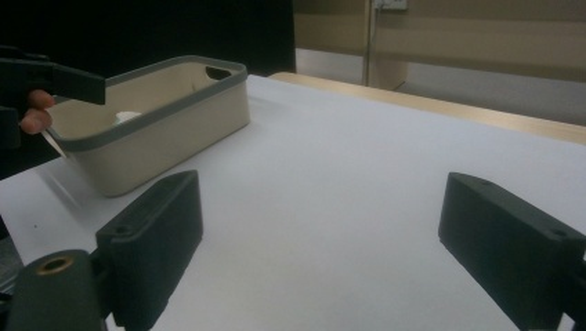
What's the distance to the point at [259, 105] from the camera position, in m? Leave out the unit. 0.547
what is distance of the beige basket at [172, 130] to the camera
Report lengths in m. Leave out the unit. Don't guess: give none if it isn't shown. 0.383
